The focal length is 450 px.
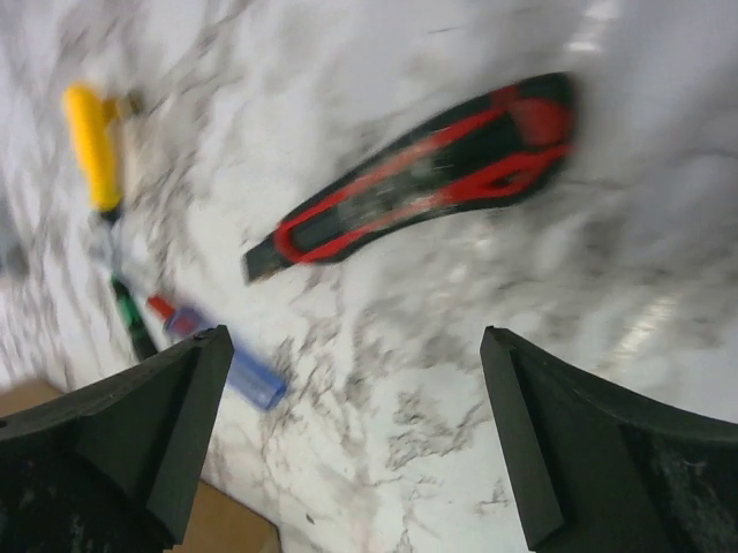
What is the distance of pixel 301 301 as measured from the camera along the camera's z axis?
260 millimetres

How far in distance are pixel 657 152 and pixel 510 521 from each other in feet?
0.647

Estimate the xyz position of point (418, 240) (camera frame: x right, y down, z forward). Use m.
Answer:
(0.020, -0.018, 0.203)

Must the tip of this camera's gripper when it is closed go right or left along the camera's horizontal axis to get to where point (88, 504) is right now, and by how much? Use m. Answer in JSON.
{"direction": "left", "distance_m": 0.042}

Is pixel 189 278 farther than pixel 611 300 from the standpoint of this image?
Yes

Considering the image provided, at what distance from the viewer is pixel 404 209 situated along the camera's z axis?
180 millimetres

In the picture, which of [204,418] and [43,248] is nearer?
[204,418]

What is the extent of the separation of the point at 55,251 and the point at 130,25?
0.835 ft

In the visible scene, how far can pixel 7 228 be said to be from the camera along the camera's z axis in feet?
1.420

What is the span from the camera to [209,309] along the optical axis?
1.027 feet

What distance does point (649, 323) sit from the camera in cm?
16.5

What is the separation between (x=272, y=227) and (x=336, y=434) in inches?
5.51

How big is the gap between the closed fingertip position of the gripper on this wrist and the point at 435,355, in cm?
8.5

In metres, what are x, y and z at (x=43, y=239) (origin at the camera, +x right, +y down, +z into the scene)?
(-0.307, -0.038, 0.416)

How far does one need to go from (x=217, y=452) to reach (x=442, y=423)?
0.244 m

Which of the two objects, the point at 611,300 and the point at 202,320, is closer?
the point at 611,300

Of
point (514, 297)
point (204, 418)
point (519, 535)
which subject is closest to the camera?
point (204, 418)

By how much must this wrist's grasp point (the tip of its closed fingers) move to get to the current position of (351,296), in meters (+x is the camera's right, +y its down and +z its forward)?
(-0.005, -0.011, 0.089)

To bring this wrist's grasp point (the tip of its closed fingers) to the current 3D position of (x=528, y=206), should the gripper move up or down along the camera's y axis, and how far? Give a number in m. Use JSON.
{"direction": "up", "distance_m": 0.047}

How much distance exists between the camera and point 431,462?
0.255 metres

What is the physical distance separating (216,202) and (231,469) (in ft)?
0.814

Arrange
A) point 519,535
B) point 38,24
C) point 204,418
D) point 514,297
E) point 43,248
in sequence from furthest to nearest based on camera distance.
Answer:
point 43,248 → point 38,24 → point 519,535 → point 514,297 → point 204,418

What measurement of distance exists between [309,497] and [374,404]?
0.433ft

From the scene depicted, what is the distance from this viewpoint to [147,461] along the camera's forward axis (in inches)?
3.72

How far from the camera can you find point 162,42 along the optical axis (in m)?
0.240

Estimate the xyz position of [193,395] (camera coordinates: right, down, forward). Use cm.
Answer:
(-4.7, 3.0, 11.8)

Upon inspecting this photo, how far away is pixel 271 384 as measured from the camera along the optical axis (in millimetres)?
295
